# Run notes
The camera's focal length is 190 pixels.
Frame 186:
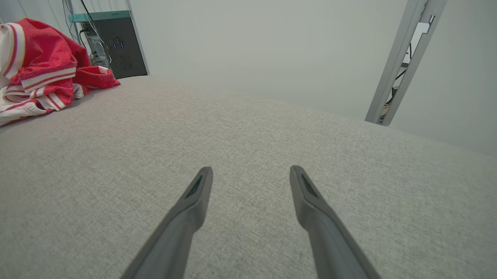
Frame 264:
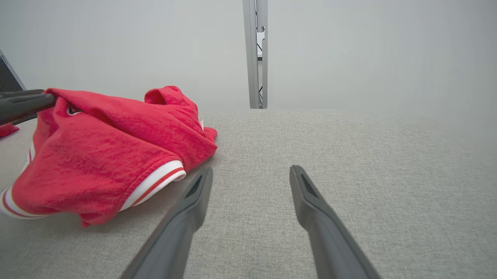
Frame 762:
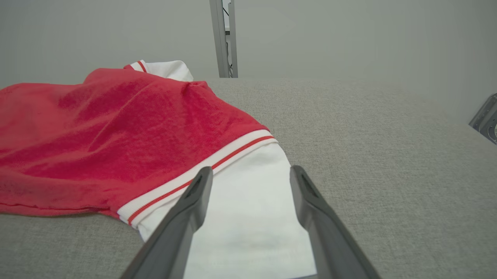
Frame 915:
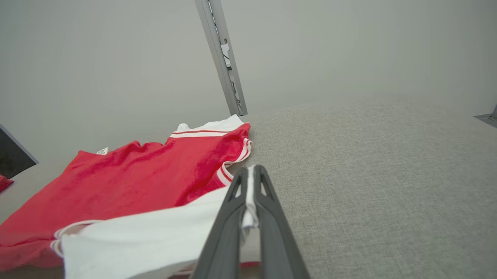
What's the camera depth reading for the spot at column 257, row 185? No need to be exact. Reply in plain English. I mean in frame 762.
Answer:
Approximately 0.16 meters.
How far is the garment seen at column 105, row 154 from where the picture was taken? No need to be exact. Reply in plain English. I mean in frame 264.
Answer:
Somewhere near 0.15 meters.
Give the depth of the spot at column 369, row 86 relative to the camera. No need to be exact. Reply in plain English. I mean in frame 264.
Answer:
The depth is 0.63 meters.
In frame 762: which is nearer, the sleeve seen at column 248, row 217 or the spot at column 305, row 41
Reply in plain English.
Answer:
The sleeve seen at column 248, row 217 is the nearer one.
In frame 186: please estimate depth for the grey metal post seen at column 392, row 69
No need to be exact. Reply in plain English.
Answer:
It's 0.46 meters away.
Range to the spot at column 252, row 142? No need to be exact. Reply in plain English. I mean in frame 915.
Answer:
Somewhere near 0.31 meters.
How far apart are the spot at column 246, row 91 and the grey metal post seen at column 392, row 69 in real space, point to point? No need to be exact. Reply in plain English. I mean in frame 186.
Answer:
roughly 0.45 meters
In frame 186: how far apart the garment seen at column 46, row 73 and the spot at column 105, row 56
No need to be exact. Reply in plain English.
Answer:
Roughly 1.41 meters.
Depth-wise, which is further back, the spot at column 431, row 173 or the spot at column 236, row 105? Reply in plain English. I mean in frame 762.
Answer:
The spot at column 236, row 105.
